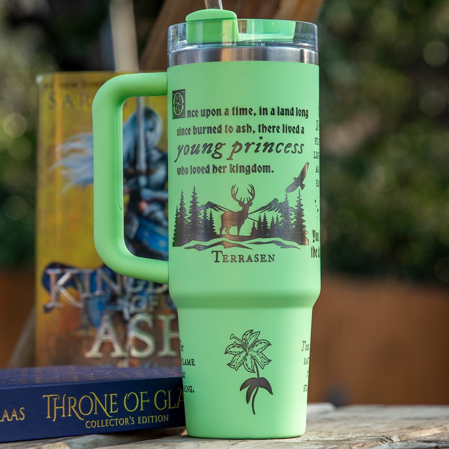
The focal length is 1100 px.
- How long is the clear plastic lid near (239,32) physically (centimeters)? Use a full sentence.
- The actual length of the clear plastic lid near (239,32) is close to 9.3 cm.
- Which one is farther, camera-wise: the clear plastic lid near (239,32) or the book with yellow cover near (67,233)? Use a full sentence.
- Of the clear plastic lid near (239,32) and the book with yellow cover near (67,233), the more remote from the camera is the book with yellow cover.
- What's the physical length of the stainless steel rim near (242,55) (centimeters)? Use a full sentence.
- In the real world, the longest dimension of the stainless steel rim near (242,55) is about 9.3 cm.
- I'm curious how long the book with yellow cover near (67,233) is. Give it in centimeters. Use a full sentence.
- From one end to the other, the book with yellow cover near (67,233) is roughly 24.9 cm.
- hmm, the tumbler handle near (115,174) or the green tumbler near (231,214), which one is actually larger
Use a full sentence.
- Between the tumbler handle near (115,174) and the green tumbler near (231,214), the physically larger object is the green tumbler.
